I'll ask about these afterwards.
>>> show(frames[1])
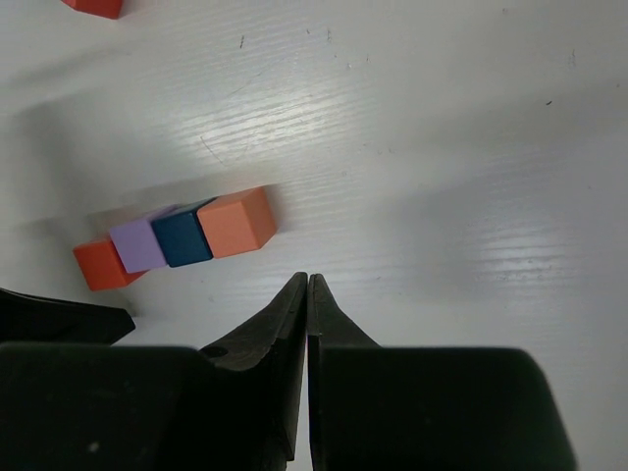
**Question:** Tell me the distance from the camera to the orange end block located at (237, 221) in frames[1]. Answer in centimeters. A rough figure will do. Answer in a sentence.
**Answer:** The estimated depth of the orange end block located at (237, 221) in frames[1] from the camera is 20 centimeters.

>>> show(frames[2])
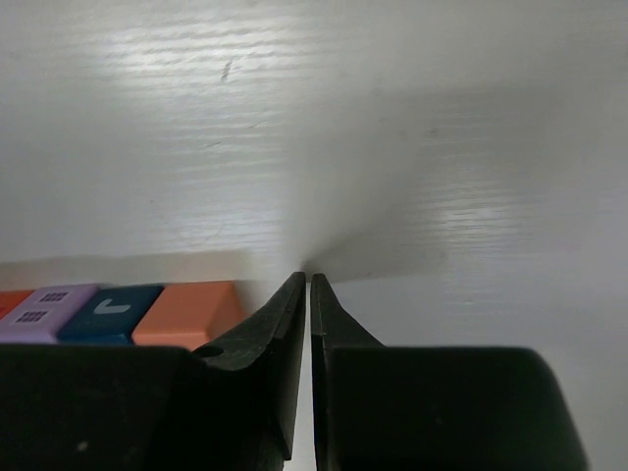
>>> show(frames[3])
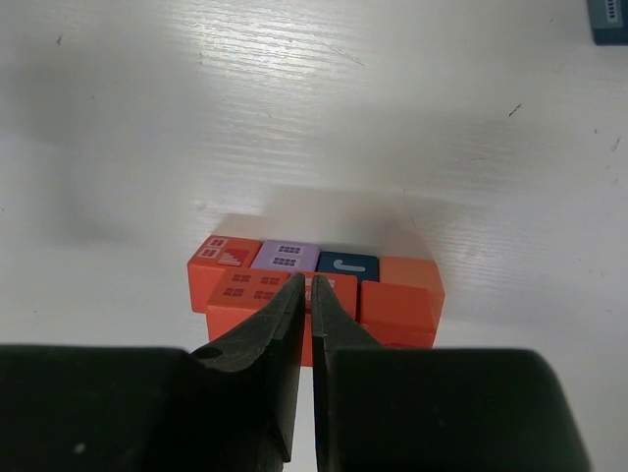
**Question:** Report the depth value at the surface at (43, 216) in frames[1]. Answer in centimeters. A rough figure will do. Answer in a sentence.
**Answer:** The z-distance from the camera to the surface at (43, 216) in frames[1] is 27 centimeters.

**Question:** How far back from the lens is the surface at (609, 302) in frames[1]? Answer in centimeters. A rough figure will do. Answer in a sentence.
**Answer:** The surface at (609, 302) in frames[1] appears at a camera distance of 21 centimeters.

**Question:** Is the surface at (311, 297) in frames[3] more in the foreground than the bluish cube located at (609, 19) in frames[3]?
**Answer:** Yes

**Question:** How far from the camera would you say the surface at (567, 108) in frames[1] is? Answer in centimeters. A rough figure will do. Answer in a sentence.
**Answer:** The surface at (567, 108) in frames[1] appears at a camera distance of 18 centimeters.

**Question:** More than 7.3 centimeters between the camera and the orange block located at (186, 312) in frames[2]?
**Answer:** Yes

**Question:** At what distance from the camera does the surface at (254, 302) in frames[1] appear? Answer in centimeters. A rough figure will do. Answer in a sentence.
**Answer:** Seen from the camera, the surface at (254, 302) in frames[1] lies at a depth of 26 centimeters.

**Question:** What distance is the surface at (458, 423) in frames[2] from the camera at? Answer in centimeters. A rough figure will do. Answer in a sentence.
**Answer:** The estimated depth of the surface at (458, 423) in frames[2] from the camera is 3 centimeters.

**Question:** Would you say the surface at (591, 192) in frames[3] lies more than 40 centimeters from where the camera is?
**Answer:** No

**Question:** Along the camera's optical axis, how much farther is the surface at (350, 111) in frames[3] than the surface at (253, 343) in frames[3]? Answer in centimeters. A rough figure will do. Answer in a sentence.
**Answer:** Seen from the camera, the surface at (350, 111) in frames[3] lies further off than the surface at (253, 343) in frames[3] by about 9 centimeters.

